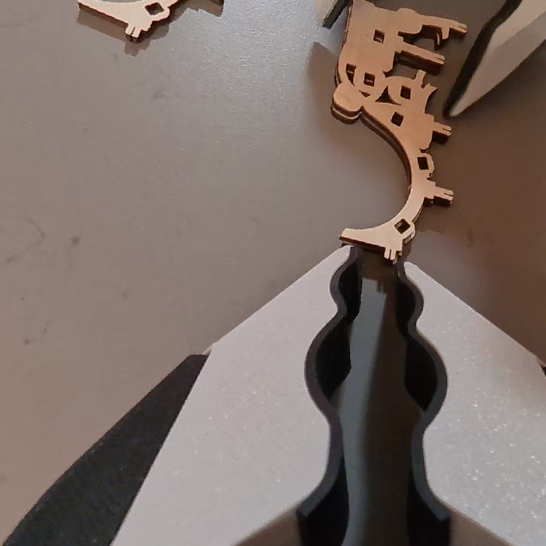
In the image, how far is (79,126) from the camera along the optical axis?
0.510ft

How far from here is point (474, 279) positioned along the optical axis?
0.156 m

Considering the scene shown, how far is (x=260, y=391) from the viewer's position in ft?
0.295

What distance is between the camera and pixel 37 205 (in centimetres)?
14.8

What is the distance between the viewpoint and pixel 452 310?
0.104 meters

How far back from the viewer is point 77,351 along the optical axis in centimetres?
13.9
